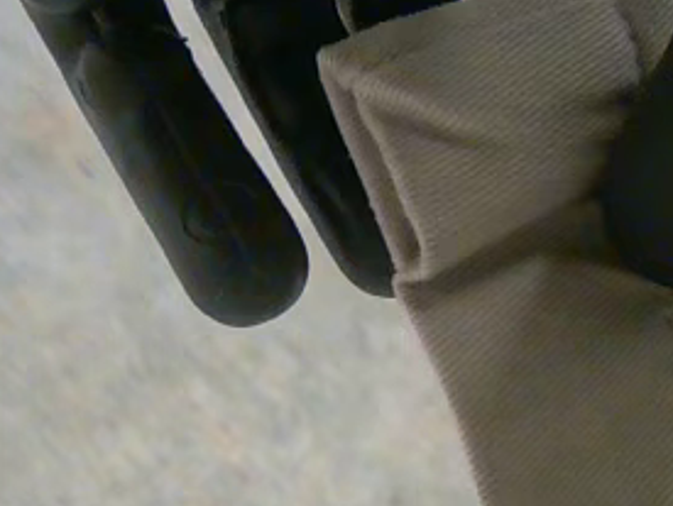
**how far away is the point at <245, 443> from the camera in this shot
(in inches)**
23.9 in

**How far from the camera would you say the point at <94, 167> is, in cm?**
60.0 cm

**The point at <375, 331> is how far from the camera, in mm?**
613 mm

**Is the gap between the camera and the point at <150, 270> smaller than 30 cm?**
no

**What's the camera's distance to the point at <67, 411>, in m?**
0.600 m

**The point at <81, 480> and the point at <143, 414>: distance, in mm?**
53 mm

